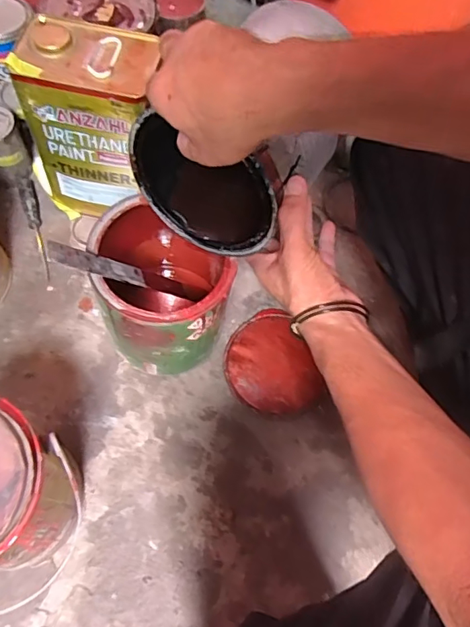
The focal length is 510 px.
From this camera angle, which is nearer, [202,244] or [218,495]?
[202,244]

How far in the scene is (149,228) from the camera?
0.639m

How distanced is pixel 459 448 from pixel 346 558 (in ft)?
1.243

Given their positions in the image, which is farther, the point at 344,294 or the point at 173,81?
the point at 344,294

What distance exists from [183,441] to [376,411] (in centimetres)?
37.7

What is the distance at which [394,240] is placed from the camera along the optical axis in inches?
20.25

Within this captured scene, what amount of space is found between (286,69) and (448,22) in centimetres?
47.6

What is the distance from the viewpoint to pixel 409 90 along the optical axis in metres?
0.294

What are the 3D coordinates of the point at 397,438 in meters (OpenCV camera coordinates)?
(0.099, 0.077, 0.311)

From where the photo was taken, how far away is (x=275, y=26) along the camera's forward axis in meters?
0.510

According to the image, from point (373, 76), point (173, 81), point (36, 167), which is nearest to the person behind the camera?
point (373, 76)

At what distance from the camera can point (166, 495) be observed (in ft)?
2.066

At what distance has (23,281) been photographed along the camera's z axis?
0.726 meters

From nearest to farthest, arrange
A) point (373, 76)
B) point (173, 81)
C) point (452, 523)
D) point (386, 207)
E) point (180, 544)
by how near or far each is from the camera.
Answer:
point (452, 523) < point (373, 76) < point (173, 81) < point (386, 207) < point (180, 544)

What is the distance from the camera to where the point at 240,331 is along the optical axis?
0.717m

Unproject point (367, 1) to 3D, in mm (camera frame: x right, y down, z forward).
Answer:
(163, -386, 652)

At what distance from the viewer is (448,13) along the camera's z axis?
0.658 m

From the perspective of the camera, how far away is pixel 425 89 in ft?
0.958

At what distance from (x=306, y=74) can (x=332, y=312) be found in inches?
7.48

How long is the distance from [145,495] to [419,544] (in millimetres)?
435

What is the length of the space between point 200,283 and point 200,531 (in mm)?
334

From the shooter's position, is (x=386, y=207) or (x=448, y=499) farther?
(x=386, y=207)

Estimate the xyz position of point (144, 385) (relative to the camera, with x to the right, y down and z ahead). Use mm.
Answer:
(-123, 99, 684)
